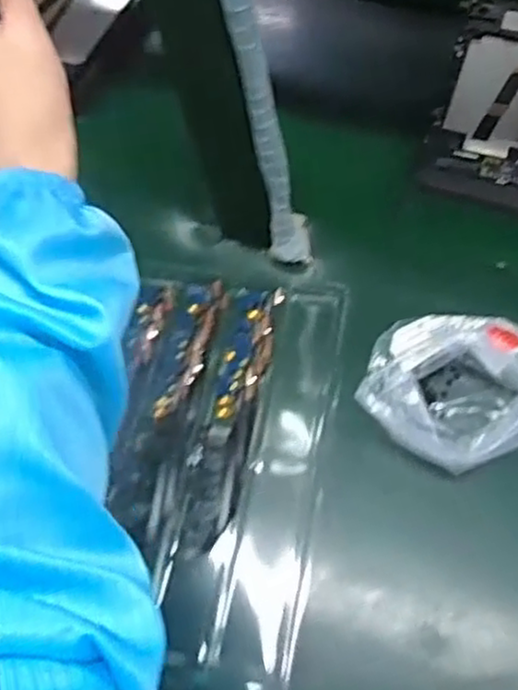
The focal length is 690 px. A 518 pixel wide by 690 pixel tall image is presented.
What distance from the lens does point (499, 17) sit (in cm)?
63.4

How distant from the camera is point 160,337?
0.537m

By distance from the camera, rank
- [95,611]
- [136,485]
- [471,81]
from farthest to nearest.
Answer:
[471,81] > [136,485] > [95,611]

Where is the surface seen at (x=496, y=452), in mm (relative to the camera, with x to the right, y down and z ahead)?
(151, 68, 438)

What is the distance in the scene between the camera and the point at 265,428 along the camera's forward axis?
1.632 feet

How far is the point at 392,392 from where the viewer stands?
0.462m

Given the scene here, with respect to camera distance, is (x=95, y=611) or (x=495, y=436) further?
(x=495, y=436)

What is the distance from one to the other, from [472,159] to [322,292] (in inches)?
6.88

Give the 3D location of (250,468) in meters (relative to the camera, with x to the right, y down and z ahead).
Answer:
(-0.004, 0.080, 0.478)

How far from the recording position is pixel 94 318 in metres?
0.324

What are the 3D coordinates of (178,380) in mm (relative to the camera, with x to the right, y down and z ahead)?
(-57, 24, 518)

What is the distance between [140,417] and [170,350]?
0.054 metres

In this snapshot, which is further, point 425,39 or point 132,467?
point 425,39

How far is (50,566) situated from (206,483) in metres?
0.185

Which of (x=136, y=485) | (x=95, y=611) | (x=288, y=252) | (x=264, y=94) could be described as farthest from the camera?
(x=288, y=252)

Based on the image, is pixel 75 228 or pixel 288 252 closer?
pixel 75 228

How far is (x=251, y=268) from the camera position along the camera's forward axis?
1.795 feet

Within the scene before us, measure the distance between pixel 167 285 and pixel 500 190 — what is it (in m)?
0.283

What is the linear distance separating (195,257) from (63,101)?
217mm

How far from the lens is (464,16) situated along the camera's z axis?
0.652m

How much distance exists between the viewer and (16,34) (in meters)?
0.337

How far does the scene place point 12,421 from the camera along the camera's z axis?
30.7 cm
